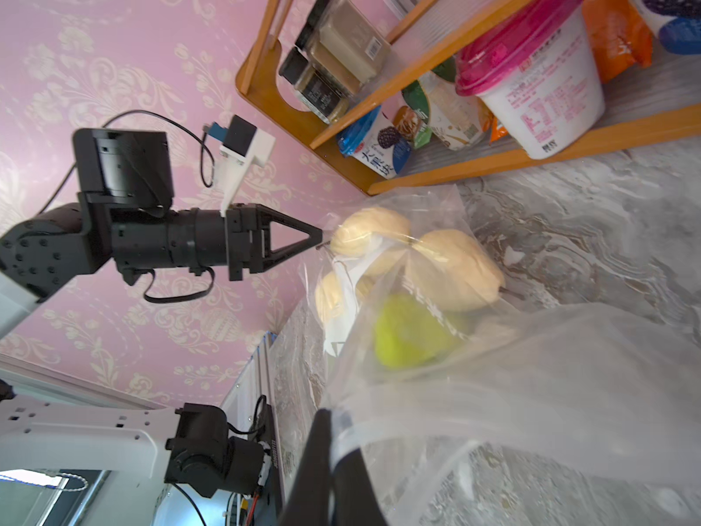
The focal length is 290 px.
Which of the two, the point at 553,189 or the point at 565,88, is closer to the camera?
the point at 565,88

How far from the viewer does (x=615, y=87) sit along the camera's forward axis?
266 millimetres

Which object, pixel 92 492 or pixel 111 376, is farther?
pixel 92 492

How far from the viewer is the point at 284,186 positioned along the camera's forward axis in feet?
2.08

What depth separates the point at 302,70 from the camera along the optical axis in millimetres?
403

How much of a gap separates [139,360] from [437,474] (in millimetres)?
686

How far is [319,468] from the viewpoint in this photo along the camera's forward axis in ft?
0.23

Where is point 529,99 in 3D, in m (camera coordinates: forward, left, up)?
(0.247, -0.142, 0.123)

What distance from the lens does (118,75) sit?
0.48 meters

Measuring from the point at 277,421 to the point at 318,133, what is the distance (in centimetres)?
46.8

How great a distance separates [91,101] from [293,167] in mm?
369

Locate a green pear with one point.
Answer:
(405, 332)

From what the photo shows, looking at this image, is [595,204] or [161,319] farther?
[161,319]

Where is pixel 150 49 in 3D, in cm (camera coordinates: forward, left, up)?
(48.1, 35.0, 34.7)

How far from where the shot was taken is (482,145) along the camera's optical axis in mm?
380

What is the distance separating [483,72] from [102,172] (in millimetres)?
333

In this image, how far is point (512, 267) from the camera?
0.958ft

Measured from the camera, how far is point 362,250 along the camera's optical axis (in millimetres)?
305
